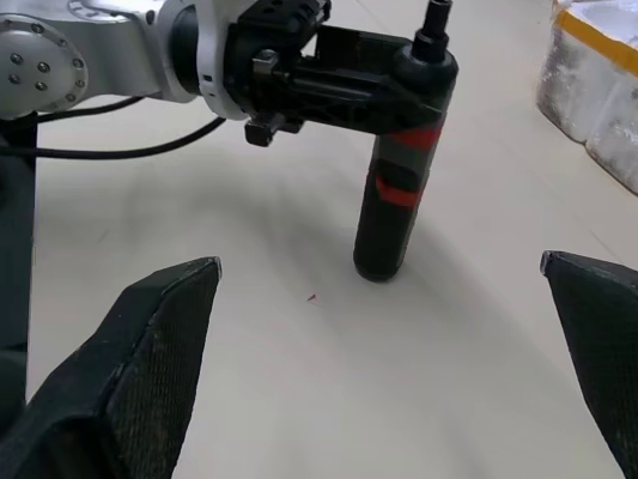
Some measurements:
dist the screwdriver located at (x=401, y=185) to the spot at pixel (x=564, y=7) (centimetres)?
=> 28.3 centimetres.
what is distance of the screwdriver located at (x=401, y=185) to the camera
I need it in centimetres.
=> 25.4 centimetres.
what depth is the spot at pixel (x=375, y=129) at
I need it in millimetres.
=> 222 millimetres.
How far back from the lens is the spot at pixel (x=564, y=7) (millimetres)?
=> 397 millimetres.
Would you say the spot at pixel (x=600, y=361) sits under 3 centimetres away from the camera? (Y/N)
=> N.
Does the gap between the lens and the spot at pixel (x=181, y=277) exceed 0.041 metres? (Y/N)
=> Y.
